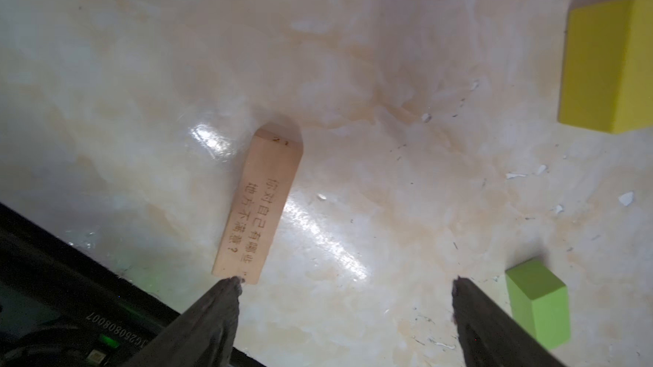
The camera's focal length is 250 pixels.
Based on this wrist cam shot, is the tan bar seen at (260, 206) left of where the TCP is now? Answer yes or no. Yes.
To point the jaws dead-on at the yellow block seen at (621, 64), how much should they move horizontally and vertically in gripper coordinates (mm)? 128 mm right / 71 mm up.
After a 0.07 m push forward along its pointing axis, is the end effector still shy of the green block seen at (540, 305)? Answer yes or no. No.
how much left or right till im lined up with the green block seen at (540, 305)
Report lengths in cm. 12.5 cm right.
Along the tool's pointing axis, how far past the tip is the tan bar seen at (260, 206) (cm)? Approximately 3.6 cm.
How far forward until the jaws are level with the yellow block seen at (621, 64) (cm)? Approximately 5.6 cm.
